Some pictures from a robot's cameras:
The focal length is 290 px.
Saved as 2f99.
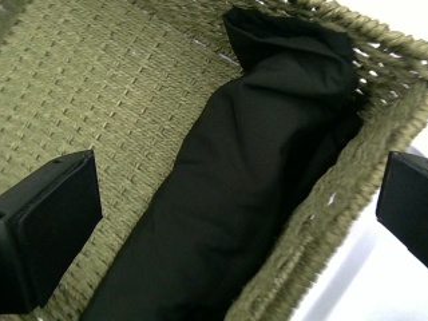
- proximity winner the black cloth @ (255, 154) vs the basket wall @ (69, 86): black cloth
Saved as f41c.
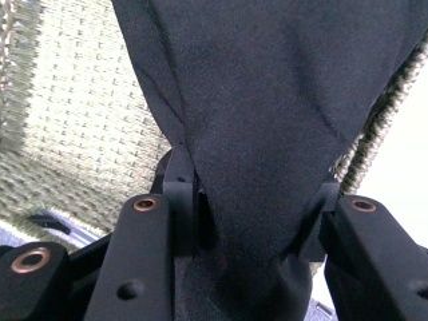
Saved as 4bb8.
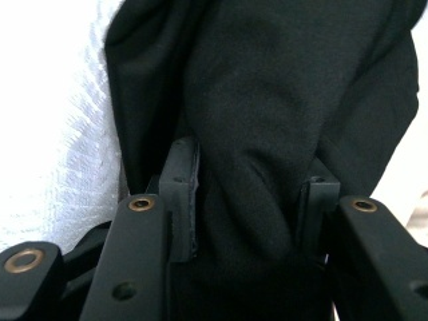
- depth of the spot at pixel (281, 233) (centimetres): 8
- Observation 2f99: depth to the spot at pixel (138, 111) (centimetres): 27
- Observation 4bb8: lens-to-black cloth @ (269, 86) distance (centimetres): 8
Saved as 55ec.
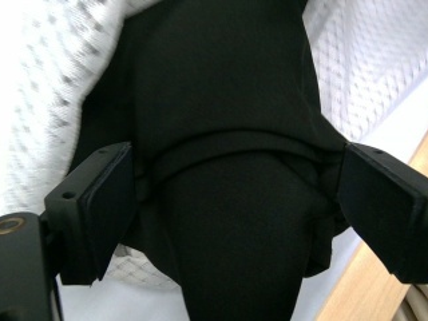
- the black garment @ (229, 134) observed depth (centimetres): 9
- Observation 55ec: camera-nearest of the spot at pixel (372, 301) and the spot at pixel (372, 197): spot at pixel (372, 197)
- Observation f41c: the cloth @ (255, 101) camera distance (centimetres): 8
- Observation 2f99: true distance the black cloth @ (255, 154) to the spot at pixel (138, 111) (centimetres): 13
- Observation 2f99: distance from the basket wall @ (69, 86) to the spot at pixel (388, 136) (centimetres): 27
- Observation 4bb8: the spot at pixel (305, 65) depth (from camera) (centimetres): 8
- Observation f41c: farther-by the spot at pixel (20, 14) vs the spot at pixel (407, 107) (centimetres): 7
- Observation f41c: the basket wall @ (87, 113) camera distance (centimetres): 33
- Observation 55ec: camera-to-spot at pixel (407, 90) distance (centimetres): 19
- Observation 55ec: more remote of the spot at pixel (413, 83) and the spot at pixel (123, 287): spot at pixel (413, 83)
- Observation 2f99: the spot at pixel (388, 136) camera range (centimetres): 15
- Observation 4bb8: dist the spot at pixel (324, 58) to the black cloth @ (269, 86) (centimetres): 2
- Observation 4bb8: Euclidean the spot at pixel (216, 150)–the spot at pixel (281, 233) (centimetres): 3
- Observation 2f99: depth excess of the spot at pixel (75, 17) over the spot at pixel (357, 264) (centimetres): 6
